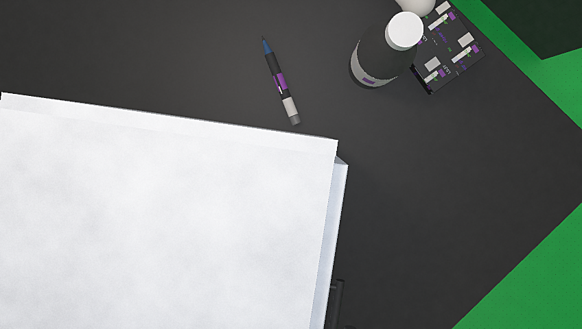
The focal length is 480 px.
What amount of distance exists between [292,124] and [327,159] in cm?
28.9

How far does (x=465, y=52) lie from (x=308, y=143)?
0.351m

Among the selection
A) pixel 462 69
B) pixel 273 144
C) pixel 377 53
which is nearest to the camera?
pixel 273 144

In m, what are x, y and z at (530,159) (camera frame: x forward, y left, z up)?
(0.638, -0.320, 0.007)

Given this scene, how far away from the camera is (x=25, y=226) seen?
36.4cm

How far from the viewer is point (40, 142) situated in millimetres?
360

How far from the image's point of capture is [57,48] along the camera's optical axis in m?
0.652

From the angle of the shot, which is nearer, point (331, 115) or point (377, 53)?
point (377, 53)

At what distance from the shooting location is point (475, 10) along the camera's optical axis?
137.4cm

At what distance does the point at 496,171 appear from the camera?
2.102 ft

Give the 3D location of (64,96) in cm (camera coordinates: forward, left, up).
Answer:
(65.6, 31.1, 9.4)

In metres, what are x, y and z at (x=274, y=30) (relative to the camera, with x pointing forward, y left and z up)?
(0.639, 0.022, 0.179)

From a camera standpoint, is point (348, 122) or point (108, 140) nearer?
point (108, 140)

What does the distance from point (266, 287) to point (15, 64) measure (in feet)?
1.700

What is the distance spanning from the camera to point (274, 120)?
0.647m

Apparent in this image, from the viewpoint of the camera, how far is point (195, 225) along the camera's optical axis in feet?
1.179

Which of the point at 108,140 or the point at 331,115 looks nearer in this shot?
the point at 108,140

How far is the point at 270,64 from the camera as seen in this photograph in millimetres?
630

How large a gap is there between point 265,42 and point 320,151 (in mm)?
323

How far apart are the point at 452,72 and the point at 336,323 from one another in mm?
345

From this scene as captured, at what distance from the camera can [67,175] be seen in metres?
0.361

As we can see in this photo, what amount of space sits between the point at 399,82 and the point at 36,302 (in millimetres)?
485

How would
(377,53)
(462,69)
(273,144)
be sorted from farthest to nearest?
(462,69)
(377,53)
(273,144)
